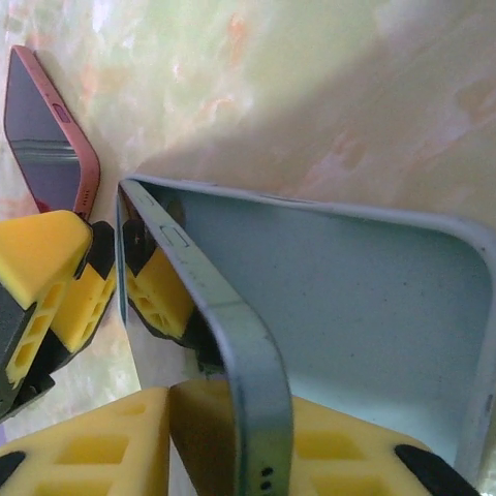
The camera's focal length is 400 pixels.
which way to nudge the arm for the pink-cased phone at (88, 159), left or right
left
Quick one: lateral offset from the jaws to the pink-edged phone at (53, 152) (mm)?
left 92 millimetres
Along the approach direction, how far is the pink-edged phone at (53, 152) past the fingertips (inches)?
6.9 inches
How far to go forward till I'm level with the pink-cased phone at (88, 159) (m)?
0.145 metres
